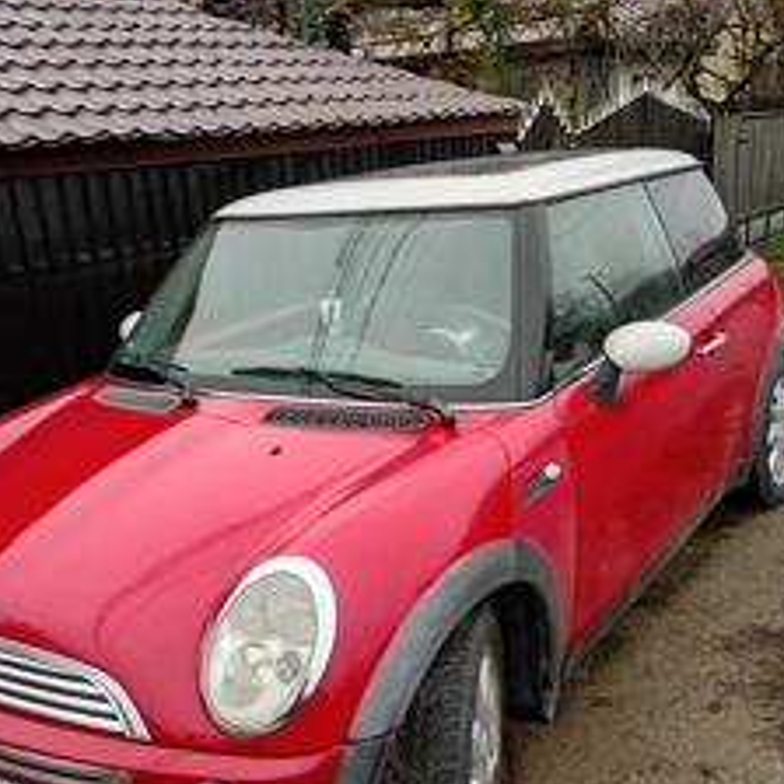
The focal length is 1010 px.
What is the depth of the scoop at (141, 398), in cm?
269.8
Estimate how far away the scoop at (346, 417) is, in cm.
229.8
